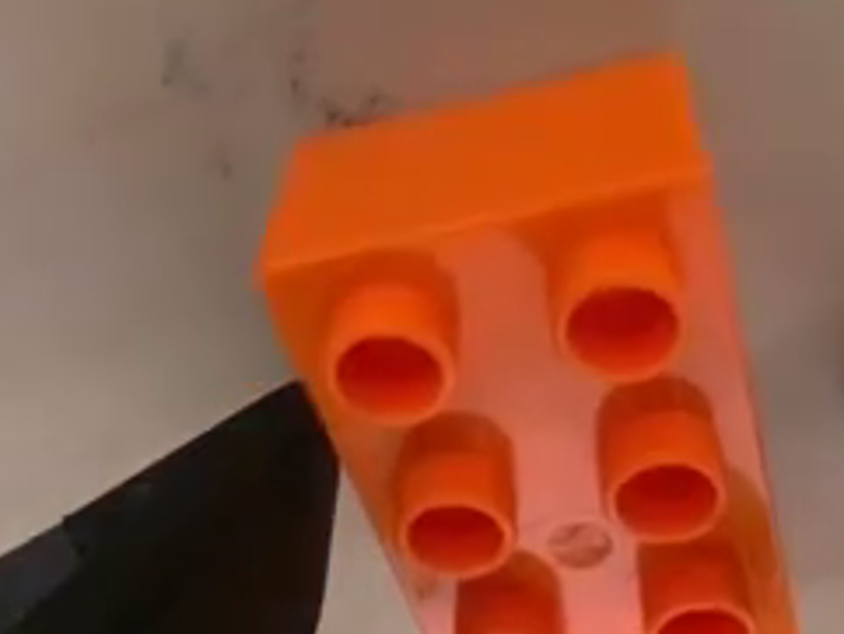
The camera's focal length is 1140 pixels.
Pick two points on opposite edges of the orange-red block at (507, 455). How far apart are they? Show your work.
True size ≈ 3.2 cm
Endpoints: (353, 486), (752, 406)
Size in pixels = sqrt((752 - 353)^2 + (486 - 406)^2) = 407 px
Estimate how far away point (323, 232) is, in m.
0.08
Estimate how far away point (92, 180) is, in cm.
9.6
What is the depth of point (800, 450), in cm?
11.5
